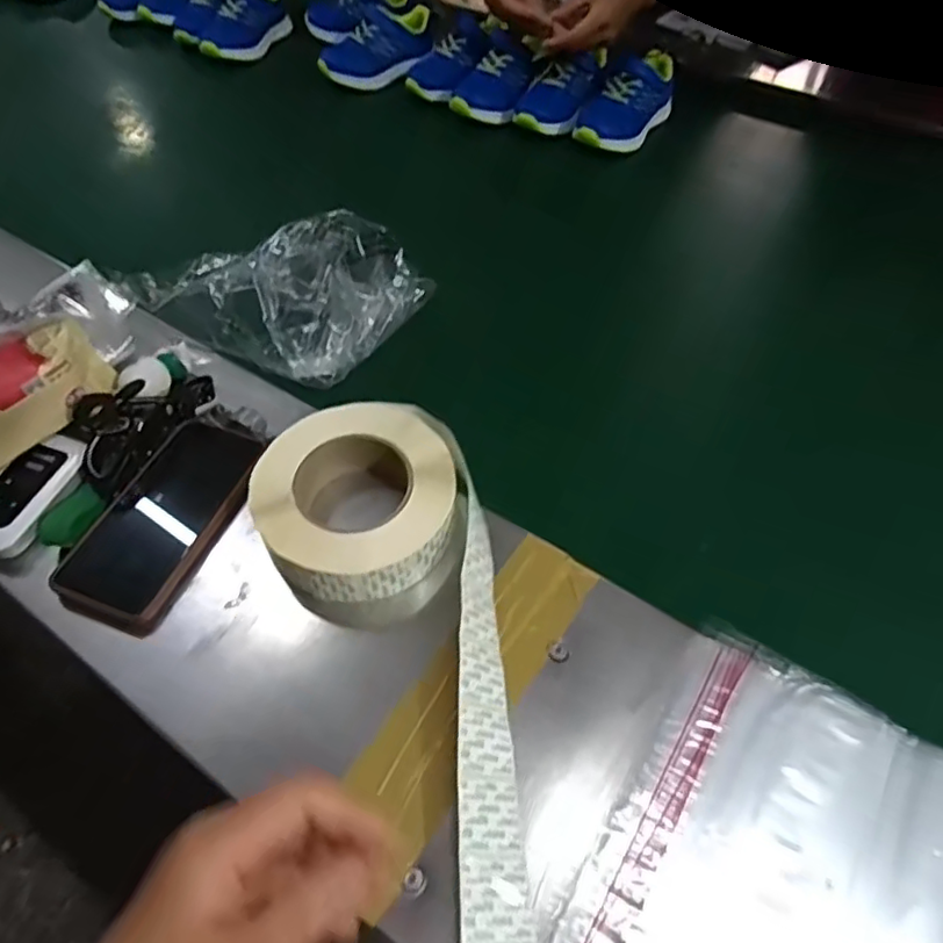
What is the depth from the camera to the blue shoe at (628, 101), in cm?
83.2
